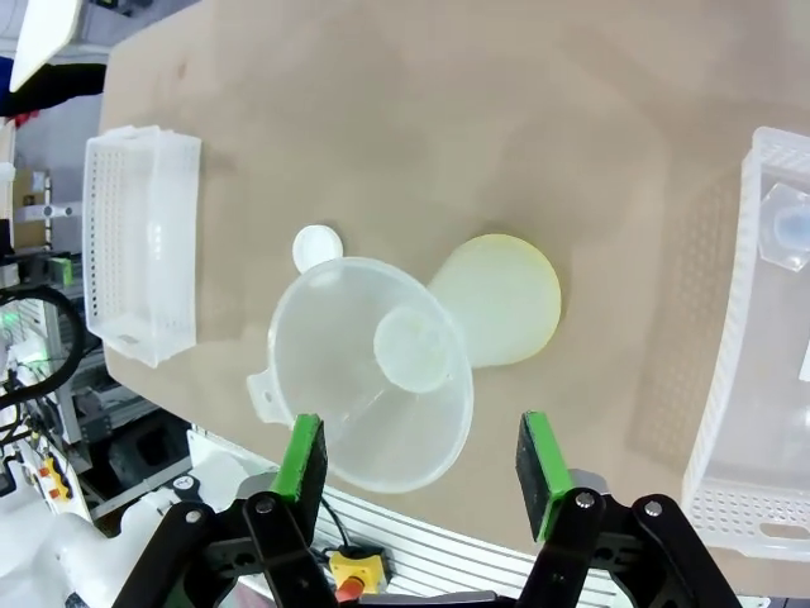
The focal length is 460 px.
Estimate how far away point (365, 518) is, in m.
0.681
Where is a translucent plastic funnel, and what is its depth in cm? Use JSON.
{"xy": [367, 355], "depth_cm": 23.6}
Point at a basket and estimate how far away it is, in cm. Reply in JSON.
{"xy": [142, 171], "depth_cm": 56.3}
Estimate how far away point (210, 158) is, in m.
0.496
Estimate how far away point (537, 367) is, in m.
0.369
